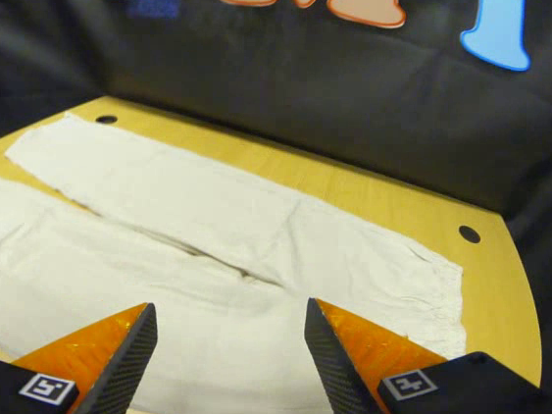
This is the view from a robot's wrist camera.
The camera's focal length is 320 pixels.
<question>Please report the distance between the lens and the trousers at (189,276).</question>
<answer>13.3 inches.</answer>
<question>Please report the distance between the lens and the spot at (473,179).</question>
<answer>22.4 inches.</answer>
<question>Please report the distance between the lens and the spot at (162,141).</question>
<answer>22.5 inches.</answer>
